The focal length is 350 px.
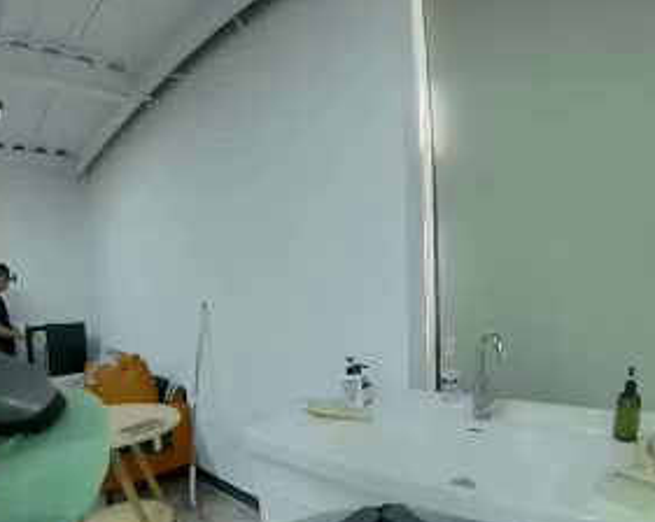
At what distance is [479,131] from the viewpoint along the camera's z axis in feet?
3.893

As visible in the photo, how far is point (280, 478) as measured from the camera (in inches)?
30.88

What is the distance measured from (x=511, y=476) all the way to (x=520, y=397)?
0.555m

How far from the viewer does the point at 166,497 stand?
1.752 metres

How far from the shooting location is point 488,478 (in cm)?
52.7

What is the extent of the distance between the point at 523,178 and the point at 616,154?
1.002 ft

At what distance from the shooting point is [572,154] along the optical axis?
974 mm

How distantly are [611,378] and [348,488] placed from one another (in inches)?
33.82

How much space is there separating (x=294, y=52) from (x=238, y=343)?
1355 mm

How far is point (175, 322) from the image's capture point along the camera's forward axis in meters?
2.070

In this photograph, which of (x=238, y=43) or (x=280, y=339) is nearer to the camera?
(x=280, y=339)

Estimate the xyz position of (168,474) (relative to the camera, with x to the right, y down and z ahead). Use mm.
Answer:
(-1120, 1363, 2031)

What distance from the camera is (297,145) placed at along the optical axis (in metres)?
1.489

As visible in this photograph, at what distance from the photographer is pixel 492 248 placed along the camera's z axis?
3.676 feet

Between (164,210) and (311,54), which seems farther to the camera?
(164,210)

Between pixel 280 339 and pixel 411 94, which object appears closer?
pixel 411 94

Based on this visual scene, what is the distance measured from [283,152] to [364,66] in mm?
477

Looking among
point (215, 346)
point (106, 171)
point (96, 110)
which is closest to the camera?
point (215, 346)

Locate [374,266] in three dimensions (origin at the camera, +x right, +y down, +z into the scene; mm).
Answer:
(155, 17, 1191)

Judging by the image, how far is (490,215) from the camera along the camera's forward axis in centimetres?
113.4

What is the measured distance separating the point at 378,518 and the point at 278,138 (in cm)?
162.4

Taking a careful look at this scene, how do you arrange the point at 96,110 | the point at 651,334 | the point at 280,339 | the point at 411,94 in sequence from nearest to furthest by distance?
the point at 651,334
the point at 411,94
the point at 280,339
the point at 96,110

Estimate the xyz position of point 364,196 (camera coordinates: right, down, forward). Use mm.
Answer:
(126, -225, 1245)
